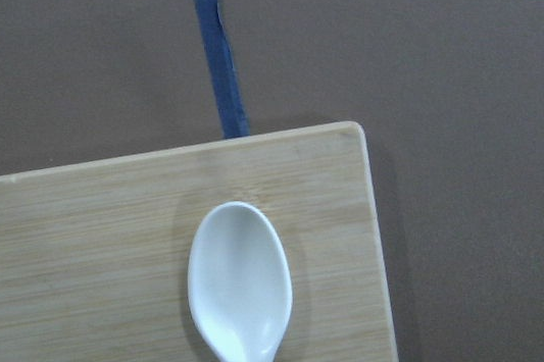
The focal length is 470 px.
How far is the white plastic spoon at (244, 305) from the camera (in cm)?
15.1
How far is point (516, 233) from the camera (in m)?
0.178
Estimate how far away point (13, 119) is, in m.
0.175
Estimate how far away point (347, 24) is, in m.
0.176
